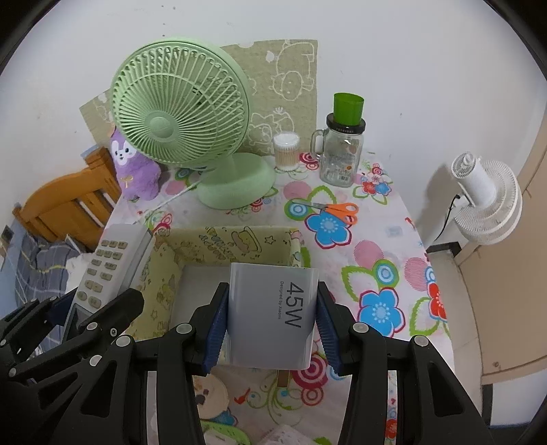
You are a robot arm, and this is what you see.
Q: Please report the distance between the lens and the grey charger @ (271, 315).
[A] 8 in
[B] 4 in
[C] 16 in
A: [B]
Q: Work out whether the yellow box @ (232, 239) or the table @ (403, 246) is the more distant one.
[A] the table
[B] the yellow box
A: [A]
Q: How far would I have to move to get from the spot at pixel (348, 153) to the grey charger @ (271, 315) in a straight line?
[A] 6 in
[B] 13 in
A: [B]
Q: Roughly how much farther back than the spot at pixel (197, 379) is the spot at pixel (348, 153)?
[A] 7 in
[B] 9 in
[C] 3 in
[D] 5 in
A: [D]
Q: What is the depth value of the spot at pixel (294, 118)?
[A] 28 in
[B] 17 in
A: [B]
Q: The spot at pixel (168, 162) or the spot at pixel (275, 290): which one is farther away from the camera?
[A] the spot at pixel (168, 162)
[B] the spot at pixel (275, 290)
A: [A]
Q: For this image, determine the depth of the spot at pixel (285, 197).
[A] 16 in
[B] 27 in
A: [A]
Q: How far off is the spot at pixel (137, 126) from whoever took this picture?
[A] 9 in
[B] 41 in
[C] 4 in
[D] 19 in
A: [A]
